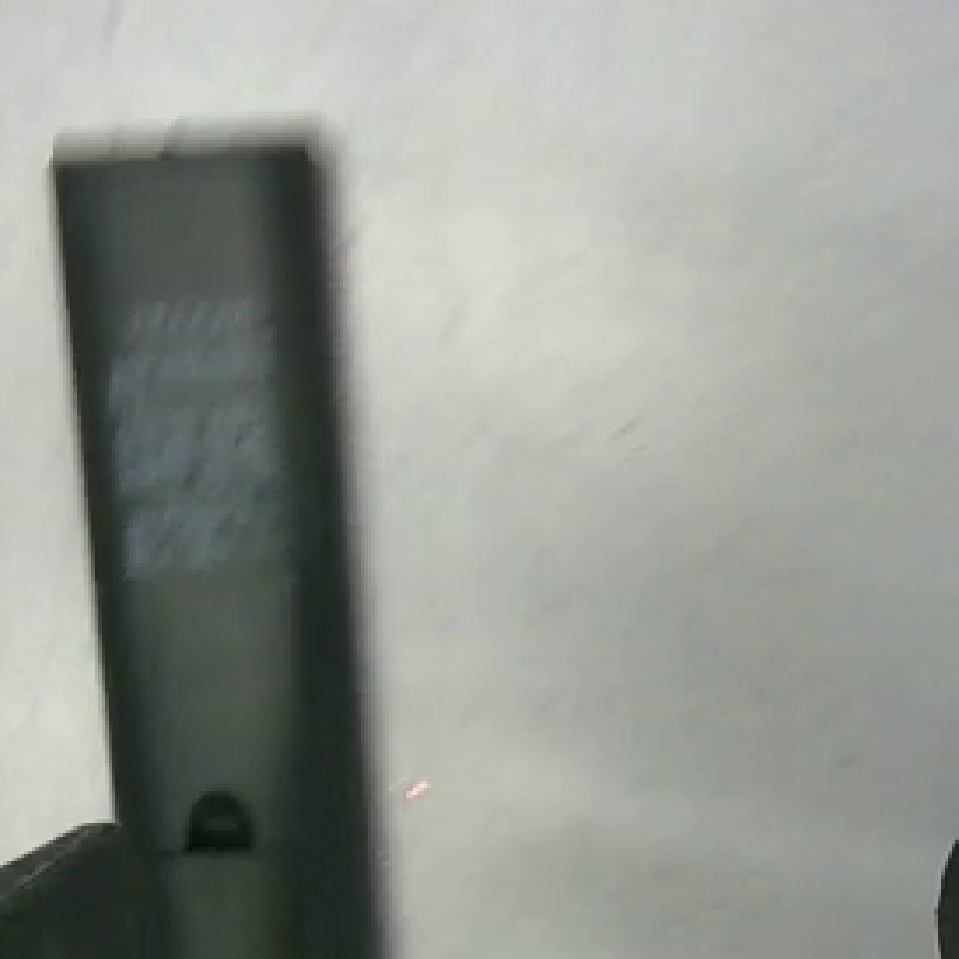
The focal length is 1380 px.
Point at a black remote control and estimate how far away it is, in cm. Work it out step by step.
Position in the image: (215, 463)
Opposite edges: (102, 659), (354, 637)
Size in the image = sqrt((354 - 102)^2 + (659 - 637)^2) = 253 px
True size ≈ 4.5 cm
Depth = focal length * true size / size in the image = 1380 * 4.5 / 253 = 24.5 cm
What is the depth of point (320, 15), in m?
0.237
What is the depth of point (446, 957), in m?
0.263
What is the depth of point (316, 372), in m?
0.240
